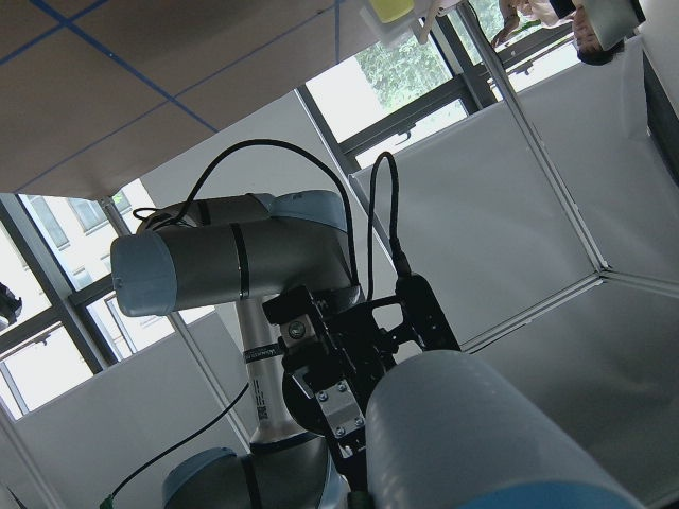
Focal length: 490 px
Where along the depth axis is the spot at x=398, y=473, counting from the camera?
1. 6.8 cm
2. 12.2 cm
2. 12.2 cm
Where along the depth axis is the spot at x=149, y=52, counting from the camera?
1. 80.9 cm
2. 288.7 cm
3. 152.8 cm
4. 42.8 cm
1. 80.9 cm
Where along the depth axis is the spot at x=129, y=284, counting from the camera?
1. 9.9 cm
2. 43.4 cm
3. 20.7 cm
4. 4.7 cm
2. 43.4 cm
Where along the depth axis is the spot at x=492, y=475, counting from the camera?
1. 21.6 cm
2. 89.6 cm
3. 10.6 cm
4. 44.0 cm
3. 10.6 cm
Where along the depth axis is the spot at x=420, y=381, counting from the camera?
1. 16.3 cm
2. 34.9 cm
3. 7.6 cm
1. 16.3 cm
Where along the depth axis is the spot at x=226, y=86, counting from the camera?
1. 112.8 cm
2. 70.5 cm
1. 112.8 cm
